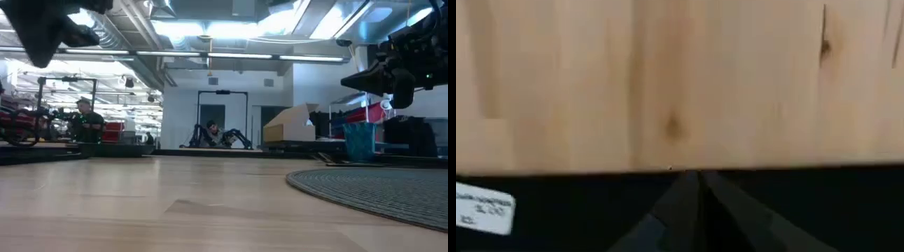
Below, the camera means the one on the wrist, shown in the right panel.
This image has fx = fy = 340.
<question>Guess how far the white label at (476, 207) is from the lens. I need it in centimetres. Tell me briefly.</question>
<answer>The depth of the white label at (476, 207) is 24.1 cm.</answer>
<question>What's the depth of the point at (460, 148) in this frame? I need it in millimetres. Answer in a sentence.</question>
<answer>The point at (460, 148) appears at a camera distance of 229 mm.</answer>
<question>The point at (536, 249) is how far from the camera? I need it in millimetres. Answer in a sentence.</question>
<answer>The camera is separated from the point at (536, 249) by 254 mm.</answer>
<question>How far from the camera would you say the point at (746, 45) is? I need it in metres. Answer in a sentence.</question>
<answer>From where the picture was taken, the point at (746, 45) is about 0.230 m away.</answer>
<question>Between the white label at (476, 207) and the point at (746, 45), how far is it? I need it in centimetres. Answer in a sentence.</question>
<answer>Taking depth into account, the point at (746, 45) and the white label at (476, 207) are 22.4 cm apart.</answer>
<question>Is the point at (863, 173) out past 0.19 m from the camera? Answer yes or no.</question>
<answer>Yes</answer>
